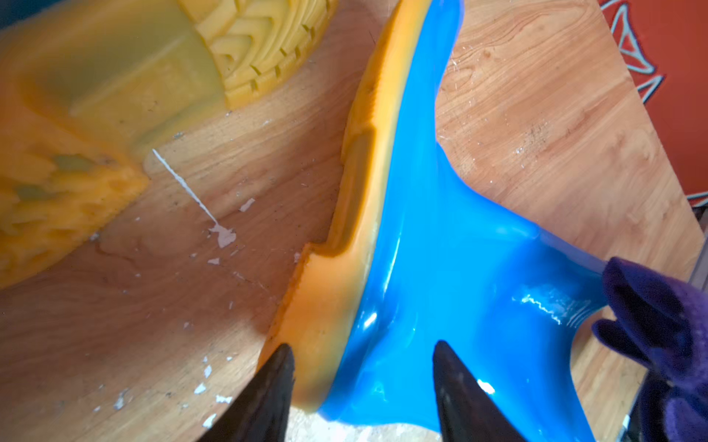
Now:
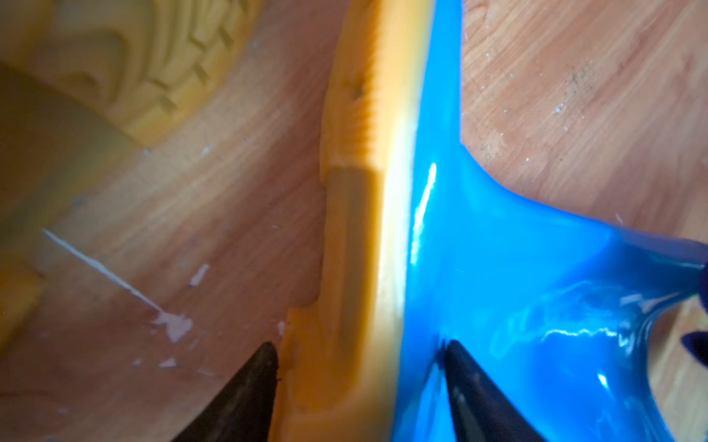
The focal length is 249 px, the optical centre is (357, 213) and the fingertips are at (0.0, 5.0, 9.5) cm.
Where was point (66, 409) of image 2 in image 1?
[140, 274]
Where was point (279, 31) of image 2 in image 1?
[327, 55]
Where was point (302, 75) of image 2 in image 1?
[339, 87]
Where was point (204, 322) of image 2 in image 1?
[244, 239]
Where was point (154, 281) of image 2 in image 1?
[216, 201]
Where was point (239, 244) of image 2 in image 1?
[277, 190]
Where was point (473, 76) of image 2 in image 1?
[457, 114]
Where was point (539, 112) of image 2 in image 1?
[503, 150]
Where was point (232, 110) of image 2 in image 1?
[288, 99]
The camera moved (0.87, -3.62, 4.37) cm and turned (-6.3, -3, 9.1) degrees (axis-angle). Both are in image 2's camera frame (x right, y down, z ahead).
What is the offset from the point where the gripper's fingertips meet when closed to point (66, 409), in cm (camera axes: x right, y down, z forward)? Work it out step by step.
In image 1: (140, 274)
Lens distortion: small
With the camera's turn undone = (140, 274) rotated by (6.3, 3, -9.1) degrees = (176, 274)
Disparity in y = 274 − 409 = -135 px
Pixels from centre = 274 − 213 = 61 px
Depth = (focal length × move down − pixels from centre × move ahead) / disparity = (249 × (-3.62) − 61 × 4.37) / (-135) = (-901.38 − 266.57) / (-135) = -1167.95 / (-135) = 8.7 cm
Right of the camera ≈ -10.2 cm
Down from the camera ≈ 6.4 cm
From the fingertips = (right, down, depth) − fingertips = (-10.2, 6.4, 8.7) − (0.0, 5.0, 9.5) = (-10.2, 1.4, -0.8) cm
Would closing now pinch that exact spot? no
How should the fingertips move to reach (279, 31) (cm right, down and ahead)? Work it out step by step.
In image 1: (327, 55)
Lens distortion: small, but non-square pixels can throw off triangulation
Depth by eye ≈ 12.5 cm
Right of the camera ≈ -4.0 cm
Down from the camera ≈ -8.6 cm
From the fingertips = (right, down, depth) − fingertips = (-4.0, -8.6, 12.5) − (0.0, 5.0, 9.5) = (-4.0, -13.6, 3.0) cm
Would closing now pinch that exact spot? no
